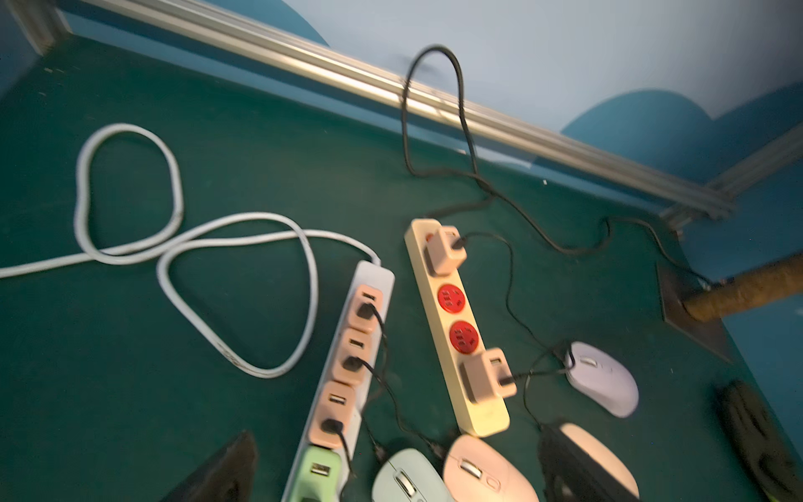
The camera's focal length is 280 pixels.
Sweeping upward from the bottom border of the picture, would the white power strip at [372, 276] be reached after the green charger?
Answer: Yes
When handing tools across in bottom-to-top image order, which of the white power strip or the green charger passes over first?
Answer: The green charger
Suppose a depth-based mist overlay is applied to the picture. Which of the white power strip or the green charger would be hidden more by the mist?
Answer: The white power strip
